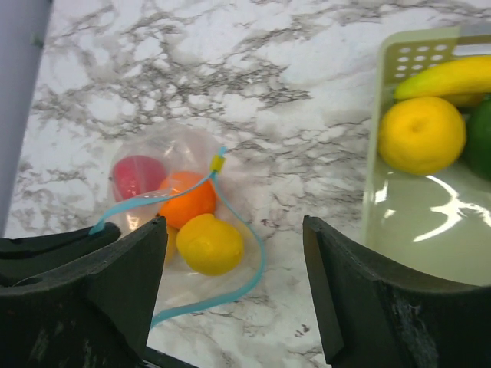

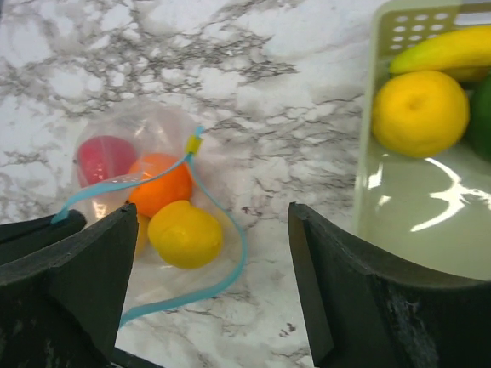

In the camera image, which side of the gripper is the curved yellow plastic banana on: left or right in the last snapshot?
Right.
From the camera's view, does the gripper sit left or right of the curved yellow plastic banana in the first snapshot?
Left.
